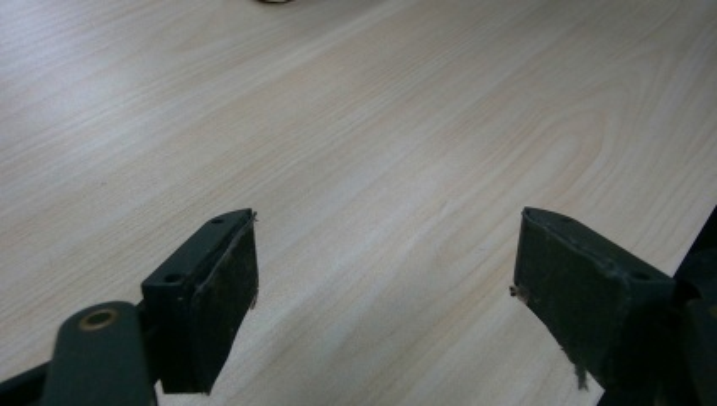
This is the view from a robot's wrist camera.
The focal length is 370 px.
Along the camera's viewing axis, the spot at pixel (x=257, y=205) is 150 mm out.
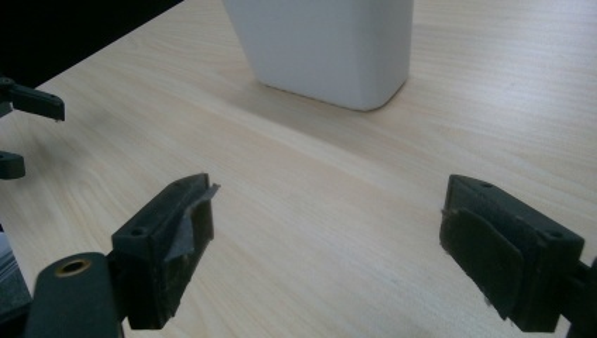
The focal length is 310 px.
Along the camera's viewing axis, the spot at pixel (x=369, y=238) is 176 mm out.
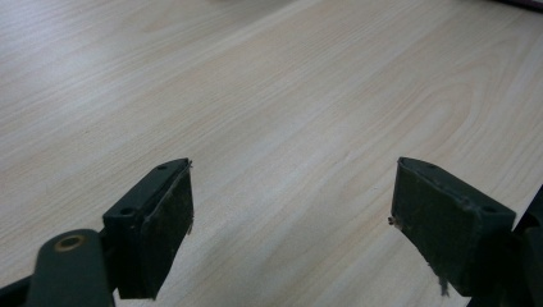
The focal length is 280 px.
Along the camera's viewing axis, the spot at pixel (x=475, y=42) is 211 mm out.
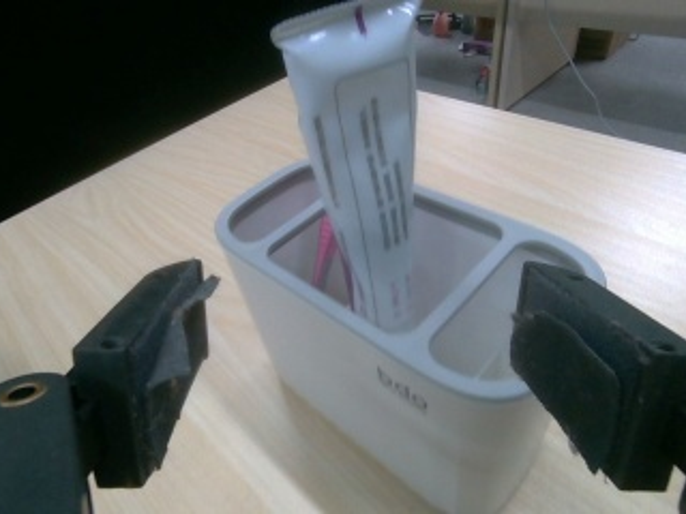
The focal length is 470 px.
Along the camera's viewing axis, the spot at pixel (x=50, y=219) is 430 mm out.
